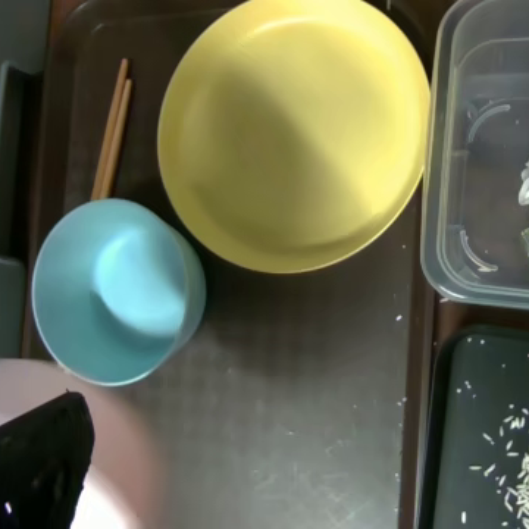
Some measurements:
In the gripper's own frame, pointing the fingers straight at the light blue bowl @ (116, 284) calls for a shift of 15.3 centimetres to the left and 9.1 centimetres down.
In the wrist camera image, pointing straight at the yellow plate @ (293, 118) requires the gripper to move up.
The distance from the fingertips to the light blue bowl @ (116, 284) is 30.1 centimetres.
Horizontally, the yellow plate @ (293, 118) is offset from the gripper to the left.
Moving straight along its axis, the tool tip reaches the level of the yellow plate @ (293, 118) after 26.2 centimetres.
